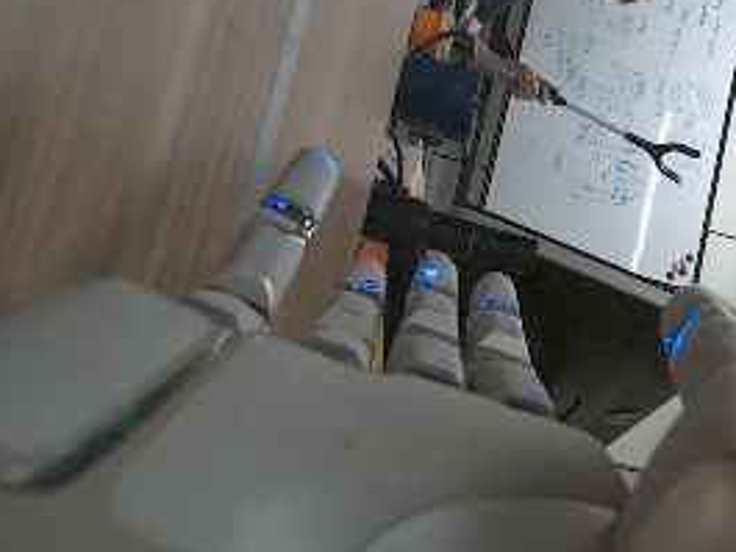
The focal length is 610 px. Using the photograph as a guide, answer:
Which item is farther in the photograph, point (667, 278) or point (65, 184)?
point (667, 278)

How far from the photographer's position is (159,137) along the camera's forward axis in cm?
20.4

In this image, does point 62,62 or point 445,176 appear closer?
point 62,62

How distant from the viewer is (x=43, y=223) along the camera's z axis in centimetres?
16.8

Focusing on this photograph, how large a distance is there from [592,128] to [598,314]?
133.9cm

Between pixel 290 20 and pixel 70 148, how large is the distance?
0.13 metres

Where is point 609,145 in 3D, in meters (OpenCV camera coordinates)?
(0.782, -0.395, 1.867)

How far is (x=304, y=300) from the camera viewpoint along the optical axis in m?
0.41

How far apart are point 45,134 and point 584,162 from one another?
1906 mm

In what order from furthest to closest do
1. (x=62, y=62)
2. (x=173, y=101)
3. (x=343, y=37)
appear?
(x=343, y=37)
(x=173, y=101)
(x=62, y=62)

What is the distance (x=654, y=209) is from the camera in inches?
73.07

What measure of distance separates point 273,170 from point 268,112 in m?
0.03

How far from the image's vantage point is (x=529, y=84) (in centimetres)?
148.6

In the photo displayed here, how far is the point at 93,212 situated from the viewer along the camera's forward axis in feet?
0.60

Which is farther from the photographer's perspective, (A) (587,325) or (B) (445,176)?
(B) (445,176)

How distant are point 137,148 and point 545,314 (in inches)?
24.79

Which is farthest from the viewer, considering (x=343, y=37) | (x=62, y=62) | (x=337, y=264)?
(x=337, y=264)

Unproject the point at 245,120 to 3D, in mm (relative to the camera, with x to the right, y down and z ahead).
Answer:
(-43, -56, 258)

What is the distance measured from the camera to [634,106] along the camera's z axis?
1.88 metres

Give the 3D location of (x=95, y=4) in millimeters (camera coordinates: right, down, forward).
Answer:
(-58, -58, 162)

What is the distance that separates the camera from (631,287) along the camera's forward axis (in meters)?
0.66

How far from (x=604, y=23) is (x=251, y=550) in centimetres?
215.0

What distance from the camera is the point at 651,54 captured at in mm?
1870
